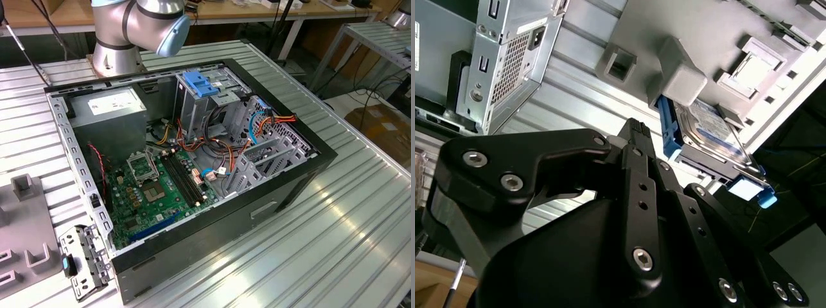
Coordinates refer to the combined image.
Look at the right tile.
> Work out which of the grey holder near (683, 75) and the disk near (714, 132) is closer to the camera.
grey holder
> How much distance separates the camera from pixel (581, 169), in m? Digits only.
0.110
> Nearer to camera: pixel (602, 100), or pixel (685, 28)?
pixel (685, 28)
